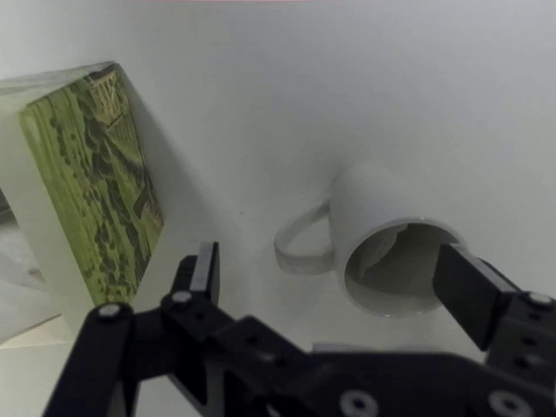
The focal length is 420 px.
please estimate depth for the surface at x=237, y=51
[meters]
0.270

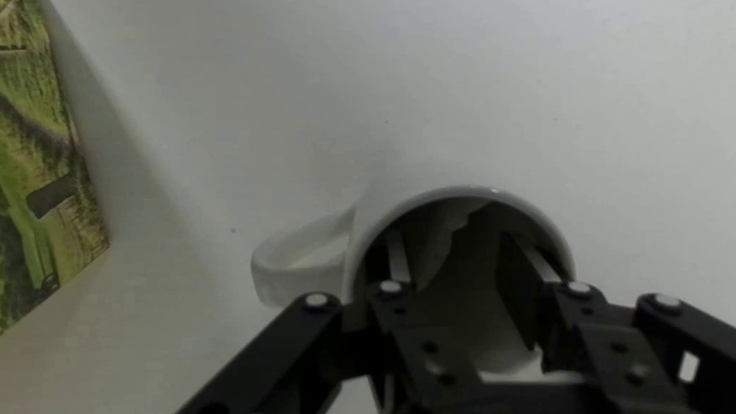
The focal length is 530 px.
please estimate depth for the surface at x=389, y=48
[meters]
0.234

